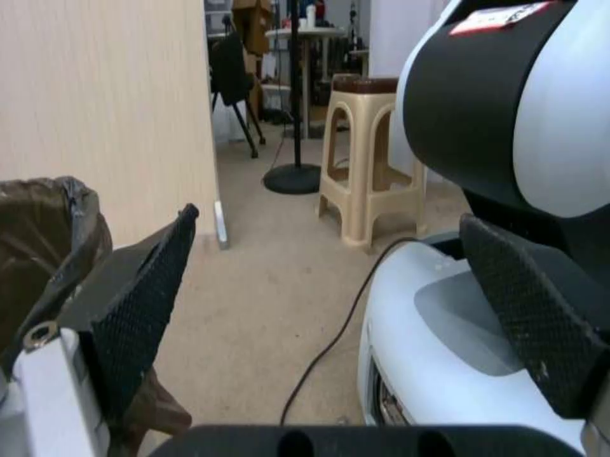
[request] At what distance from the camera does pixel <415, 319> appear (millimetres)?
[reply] 448 mm
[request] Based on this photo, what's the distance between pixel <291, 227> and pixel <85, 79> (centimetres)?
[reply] 80.7 cm
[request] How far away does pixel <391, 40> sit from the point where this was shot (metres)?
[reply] 1.529 m
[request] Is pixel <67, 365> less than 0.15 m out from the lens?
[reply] Yes
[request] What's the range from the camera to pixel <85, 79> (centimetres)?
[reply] 100.3 cm
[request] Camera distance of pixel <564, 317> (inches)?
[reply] 3.0 in
